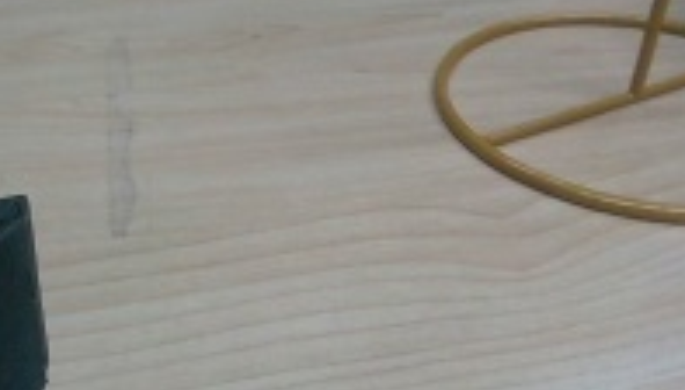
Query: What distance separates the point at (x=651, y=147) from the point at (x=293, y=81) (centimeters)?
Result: roughly 14.3cm
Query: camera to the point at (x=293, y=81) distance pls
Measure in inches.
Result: roughly 12.5in
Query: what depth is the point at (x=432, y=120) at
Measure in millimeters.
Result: roughly 293mm
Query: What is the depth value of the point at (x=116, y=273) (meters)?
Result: roughly 0.222m
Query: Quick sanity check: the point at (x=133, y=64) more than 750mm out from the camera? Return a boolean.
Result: false
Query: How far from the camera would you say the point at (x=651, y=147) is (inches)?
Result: roughly 10.8in
